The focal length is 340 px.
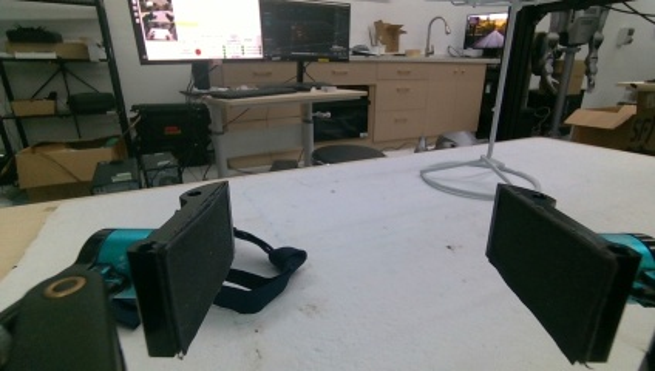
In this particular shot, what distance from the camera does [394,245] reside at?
0.27 m

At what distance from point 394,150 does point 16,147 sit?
9.617 feet

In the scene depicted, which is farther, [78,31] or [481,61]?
[481,61]

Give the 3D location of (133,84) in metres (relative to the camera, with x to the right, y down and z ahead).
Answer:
(-1.553, -0.812, 2.666)

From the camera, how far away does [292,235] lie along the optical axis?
0.28 m

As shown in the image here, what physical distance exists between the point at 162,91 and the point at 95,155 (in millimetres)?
962

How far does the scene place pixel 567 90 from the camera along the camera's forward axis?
303.2 cm

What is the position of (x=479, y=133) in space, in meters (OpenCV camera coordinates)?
(1.603, -0.549, 3.529)

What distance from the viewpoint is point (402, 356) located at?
0.17 metres

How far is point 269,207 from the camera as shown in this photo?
338 mm

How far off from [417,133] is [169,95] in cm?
226.4

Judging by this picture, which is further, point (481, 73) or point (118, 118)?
point (481, 73)

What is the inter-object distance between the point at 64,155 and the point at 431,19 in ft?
10.73

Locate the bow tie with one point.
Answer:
(257, 279)

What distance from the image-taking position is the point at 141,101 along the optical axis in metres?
2.72

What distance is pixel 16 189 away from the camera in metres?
2.06

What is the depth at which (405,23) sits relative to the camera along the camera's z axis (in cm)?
321.7

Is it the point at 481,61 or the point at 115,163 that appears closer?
the point at 115,163
